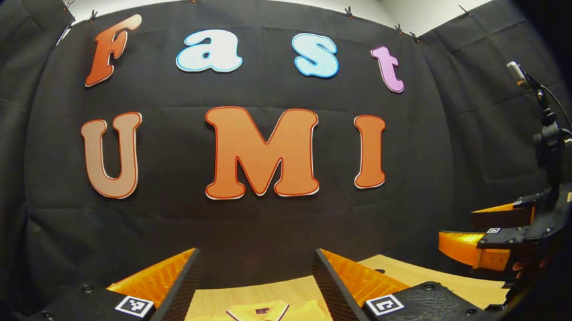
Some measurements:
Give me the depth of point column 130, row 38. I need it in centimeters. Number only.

53.5

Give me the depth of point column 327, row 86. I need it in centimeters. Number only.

73.4

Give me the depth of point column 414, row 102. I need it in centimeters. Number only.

88.4

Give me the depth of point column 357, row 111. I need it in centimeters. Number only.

76.6

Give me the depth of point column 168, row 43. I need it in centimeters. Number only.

58.6

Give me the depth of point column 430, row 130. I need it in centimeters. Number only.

90.1

